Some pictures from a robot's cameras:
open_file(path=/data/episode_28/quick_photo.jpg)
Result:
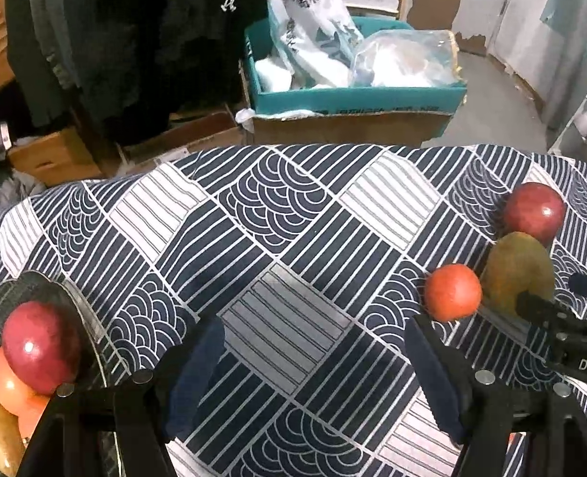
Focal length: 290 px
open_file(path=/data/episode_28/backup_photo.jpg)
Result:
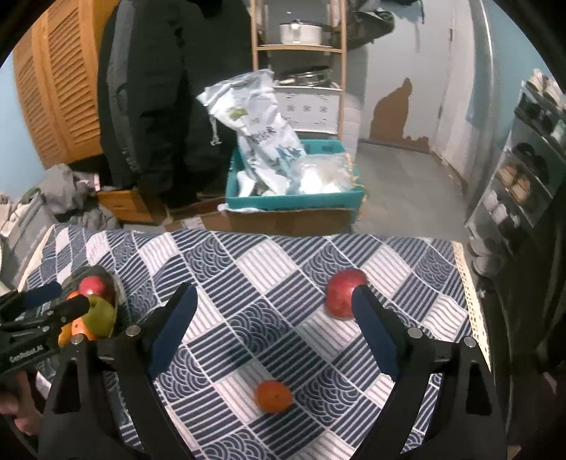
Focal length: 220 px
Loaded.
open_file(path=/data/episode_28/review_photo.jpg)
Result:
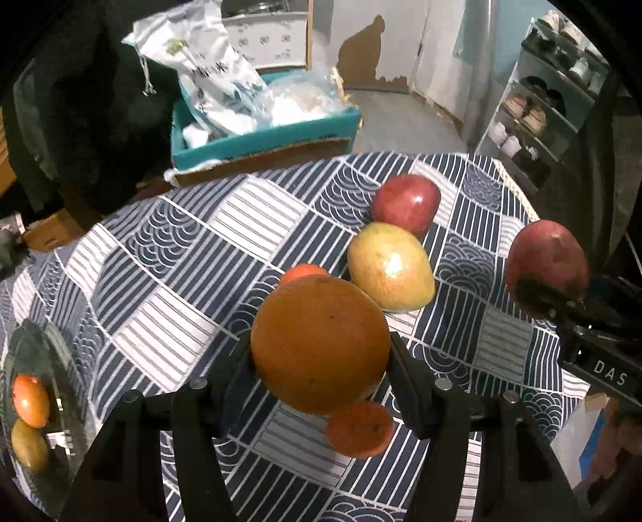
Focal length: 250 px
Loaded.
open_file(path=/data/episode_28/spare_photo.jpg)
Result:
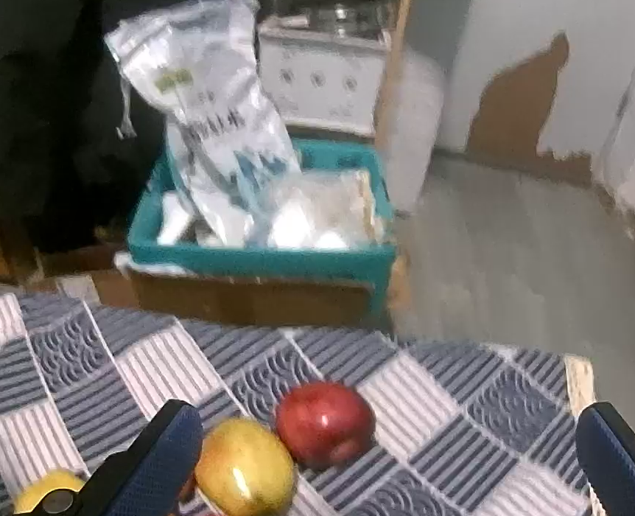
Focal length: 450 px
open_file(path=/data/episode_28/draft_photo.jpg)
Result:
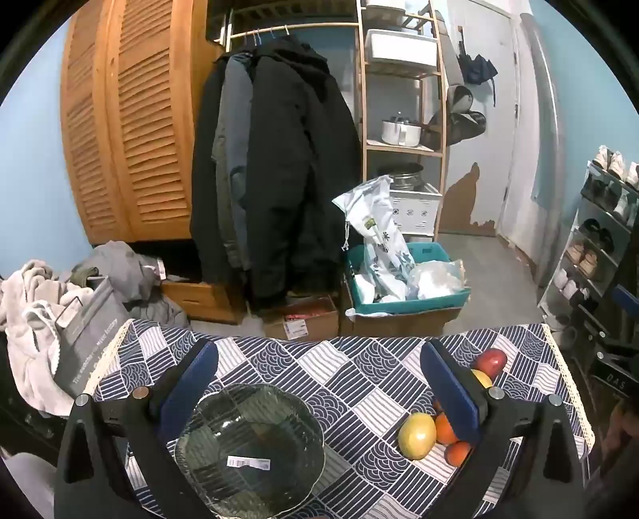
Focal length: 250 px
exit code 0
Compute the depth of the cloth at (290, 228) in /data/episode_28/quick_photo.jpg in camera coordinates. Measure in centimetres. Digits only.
23.6
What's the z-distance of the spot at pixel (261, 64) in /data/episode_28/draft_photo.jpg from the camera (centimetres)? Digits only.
46.3
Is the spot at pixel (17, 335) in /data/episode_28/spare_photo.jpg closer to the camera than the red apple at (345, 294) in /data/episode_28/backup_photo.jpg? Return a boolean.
False
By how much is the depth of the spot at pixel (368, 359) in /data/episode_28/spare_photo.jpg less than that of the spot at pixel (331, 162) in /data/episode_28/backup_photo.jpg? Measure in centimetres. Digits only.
10.3
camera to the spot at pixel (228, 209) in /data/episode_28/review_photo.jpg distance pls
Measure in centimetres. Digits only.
23.1
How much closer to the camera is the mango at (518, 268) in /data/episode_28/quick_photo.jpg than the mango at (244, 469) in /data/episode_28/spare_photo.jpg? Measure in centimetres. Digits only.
10.7
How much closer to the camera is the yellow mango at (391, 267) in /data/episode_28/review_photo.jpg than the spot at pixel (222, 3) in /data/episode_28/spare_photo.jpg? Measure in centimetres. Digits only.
39.0
